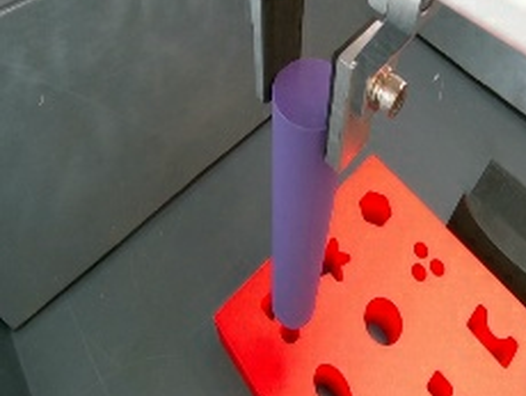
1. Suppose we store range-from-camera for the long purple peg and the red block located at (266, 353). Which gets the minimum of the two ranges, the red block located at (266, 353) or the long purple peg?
the long purple peg
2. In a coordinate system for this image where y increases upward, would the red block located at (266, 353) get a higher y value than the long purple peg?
no
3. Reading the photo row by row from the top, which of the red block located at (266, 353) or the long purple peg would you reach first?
the long purple peg
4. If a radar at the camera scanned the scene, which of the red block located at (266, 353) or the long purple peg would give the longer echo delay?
the red block
